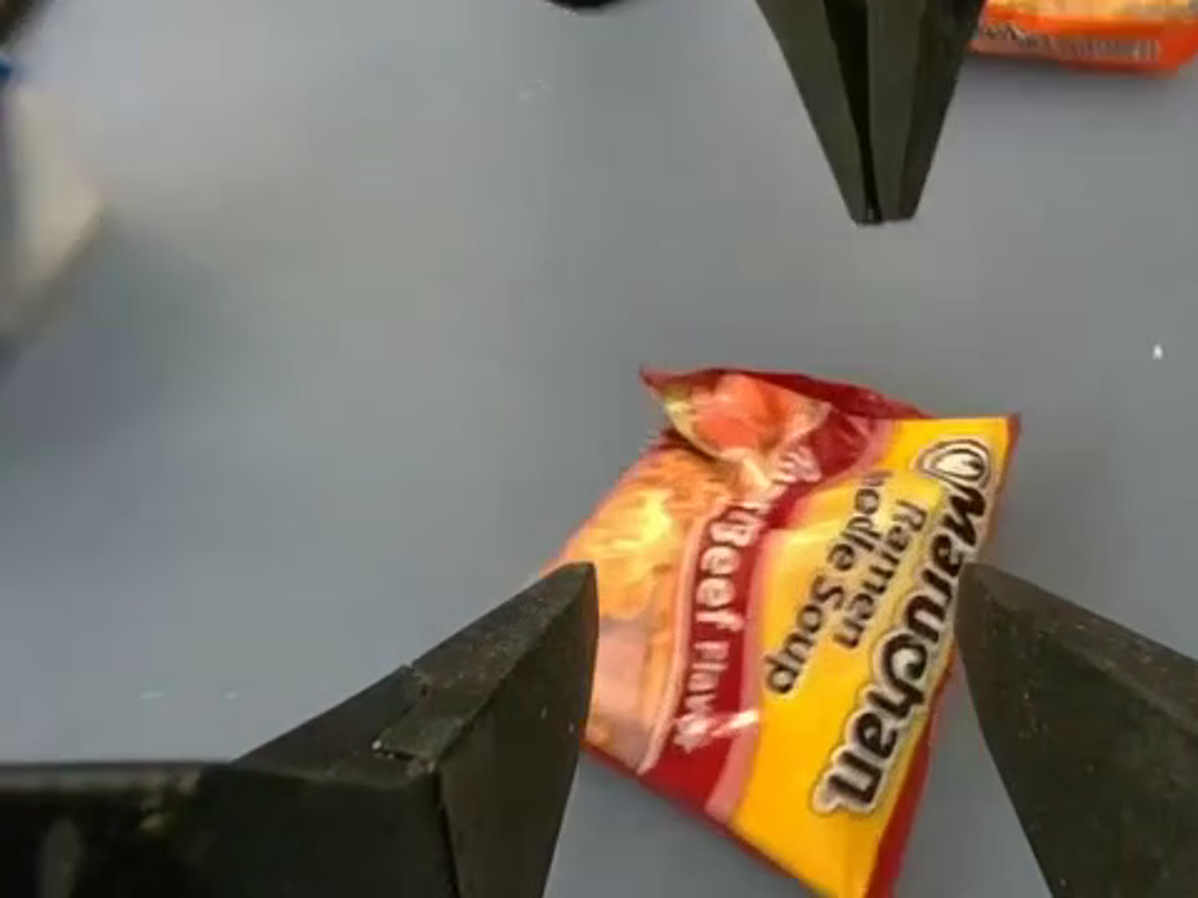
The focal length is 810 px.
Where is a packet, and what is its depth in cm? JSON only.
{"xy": [784, 535], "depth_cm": 18.2}
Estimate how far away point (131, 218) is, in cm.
35.7
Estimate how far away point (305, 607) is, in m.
0.24
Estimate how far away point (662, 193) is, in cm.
32.6
